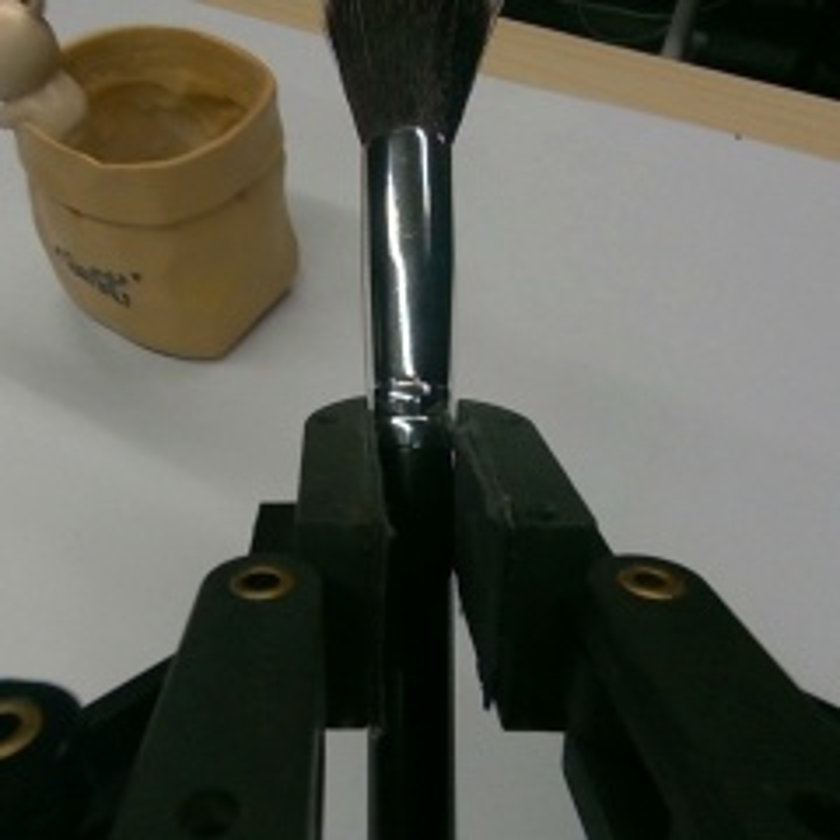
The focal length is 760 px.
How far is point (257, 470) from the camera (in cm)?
22.6
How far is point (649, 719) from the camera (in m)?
0.055
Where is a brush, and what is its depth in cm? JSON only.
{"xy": [407, 43], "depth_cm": 8.9}
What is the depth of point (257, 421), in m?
0.237
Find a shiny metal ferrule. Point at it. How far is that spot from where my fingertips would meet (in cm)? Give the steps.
Where the fingertips would meet: at (409, 463), depth: about 11.2 cm
Shiny metal ferrule: at (407, 155), depth: about 8.8 cm
Forward = object depth - fingertip depth = 8.8 - 11.2 = -2.4 cm
Right of the fingertips: about -0.2 cm
Down from the fingertips: about -3.7 cm
Total distance = sqrt(forward^2 + right^2 + down^2) = sqrt((-2.4)^2 + (-0.2)^2 + (-3.7)^2) = 4.4 cm
